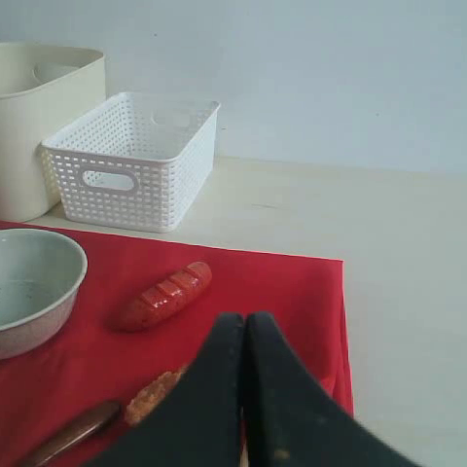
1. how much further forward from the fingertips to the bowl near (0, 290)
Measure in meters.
Approx. 0.261 meters.
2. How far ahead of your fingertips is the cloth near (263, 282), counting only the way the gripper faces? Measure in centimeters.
It's 28.1 centimeters.
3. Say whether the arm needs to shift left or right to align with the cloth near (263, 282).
Should be right.
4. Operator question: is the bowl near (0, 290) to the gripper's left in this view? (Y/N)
Y
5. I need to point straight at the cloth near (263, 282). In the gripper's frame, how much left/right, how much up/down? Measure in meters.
Go 0.021 meters right and 0.134 meters down.
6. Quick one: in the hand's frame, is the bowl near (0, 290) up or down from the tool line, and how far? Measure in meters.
Move the gripper 0.129 meters down.
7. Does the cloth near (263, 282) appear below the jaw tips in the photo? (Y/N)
N.
